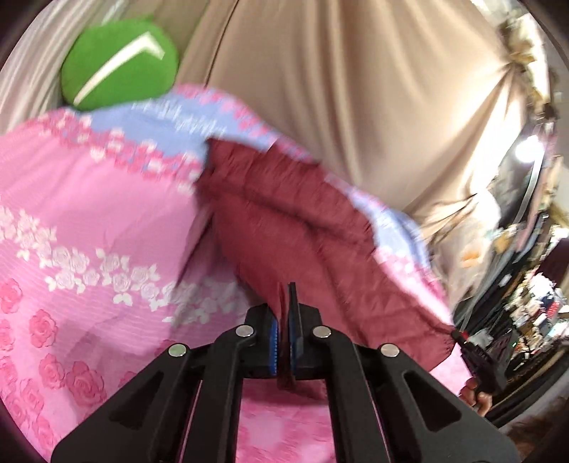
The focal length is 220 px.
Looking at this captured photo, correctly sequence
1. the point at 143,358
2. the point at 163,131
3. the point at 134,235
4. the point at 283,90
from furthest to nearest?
the point at 283,90 > the point at 163,131 > the point at 134,235 > the point at 143,358

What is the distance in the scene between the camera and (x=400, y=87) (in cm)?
51.4

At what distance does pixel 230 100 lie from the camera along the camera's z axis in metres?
0.559

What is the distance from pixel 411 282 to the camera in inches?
29.22

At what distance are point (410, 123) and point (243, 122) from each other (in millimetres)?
576

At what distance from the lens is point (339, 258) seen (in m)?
0.291

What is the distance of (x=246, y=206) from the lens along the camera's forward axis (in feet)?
0.890

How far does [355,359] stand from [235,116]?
0.665 meters

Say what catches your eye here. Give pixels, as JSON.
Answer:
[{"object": "pink rose-patterned bedsheet", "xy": [89, 221]}, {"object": "green round cushion", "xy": [121, 64]}, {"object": "dark red garment", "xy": [285, 228]}]

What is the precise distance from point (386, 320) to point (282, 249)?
169mm

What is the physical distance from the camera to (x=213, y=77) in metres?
0.509

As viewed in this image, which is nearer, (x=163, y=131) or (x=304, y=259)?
(x=304, y=259)

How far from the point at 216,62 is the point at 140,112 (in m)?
0.273

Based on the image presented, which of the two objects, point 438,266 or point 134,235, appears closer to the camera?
point 134,235

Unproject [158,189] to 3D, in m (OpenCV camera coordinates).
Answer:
(-0.220, -0.076, 0.328)

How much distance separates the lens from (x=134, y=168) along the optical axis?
0.319 m

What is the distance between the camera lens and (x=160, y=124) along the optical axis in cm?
42.1

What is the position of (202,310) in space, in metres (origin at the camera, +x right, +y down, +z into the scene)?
(-0.093, 0.087, 0.223)
